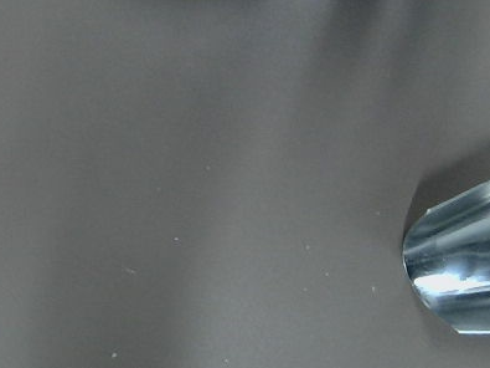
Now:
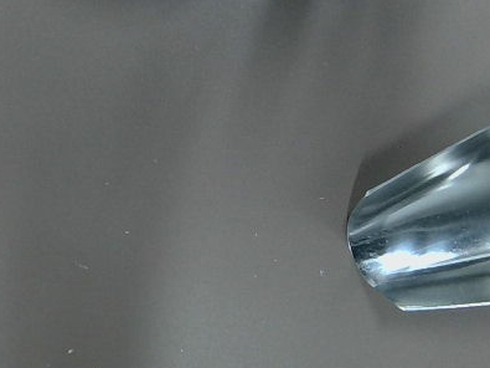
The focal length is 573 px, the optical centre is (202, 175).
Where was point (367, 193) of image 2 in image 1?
[426, 211]
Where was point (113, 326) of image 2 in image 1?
[159, 332]
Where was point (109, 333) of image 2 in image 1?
[154, 339]
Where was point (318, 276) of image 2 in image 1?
[369, 293]
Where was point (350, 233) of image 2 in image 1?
[406, 251]
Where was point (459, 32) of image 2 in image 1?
out of view
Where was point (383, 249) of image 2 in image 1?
[440, 269]
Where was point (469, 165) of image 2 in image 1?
out of view
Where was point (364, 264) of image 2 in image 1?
[418, 283]
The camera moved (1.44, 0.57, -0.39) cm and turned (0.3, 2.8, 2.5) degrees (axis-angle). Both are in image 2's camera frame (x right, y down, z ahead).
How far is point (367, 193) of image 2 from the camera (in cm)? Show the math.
In image 1: (426, 211)
Lens distortion: small
Without the rotation = (426, 211) rotated by (-0.3, -2.8, -2.5) degrees = (396, 204)
Disparity in x = 396 - 367 = 29 px
Pixels from centre = 396 - 202 = 194 px
Depth = (focal length * move right - pixels from centre * move ahead) / disparity = (573 * 1.44 - 194 * (-0.39)) / 29 = (825.12 - (-75.66)) / 29 = 900.78 / 29 = 31.1 cm
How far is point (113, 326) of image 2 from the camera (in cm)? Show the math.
In image 1: (159, 332)
Lens distortion: small
Without the rotation = (159, 332) rotated by (-0.3, -2.8, -2.5) degrees = (138, 338)
Disparity in x = 138 - 113 = 25 px
Pixels from centre = 138 - 202 = -64 px
Depth = (focal length * move right - pixels from centre * move ahead) / disparity = (573 * 1.44 - (-64) * (-0.39)) / 25 = (825.12 - 24.96) / 25 = 800.16 / 25 = 32.0 cm
